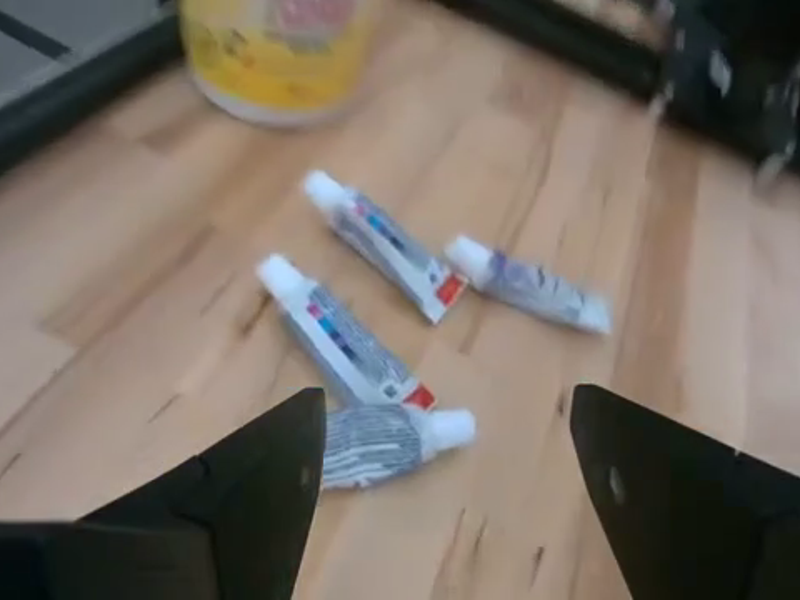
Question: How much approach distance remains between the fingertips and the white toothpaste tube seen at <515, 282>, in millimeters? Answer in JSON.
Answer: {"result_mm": 184}

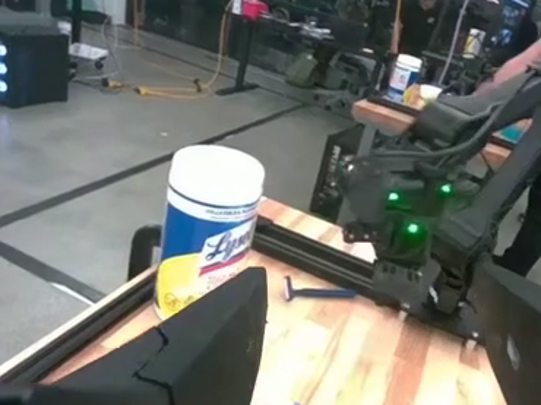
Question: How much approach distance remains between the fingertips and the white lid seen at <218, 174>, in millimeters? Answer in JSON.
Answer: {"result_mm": 396}

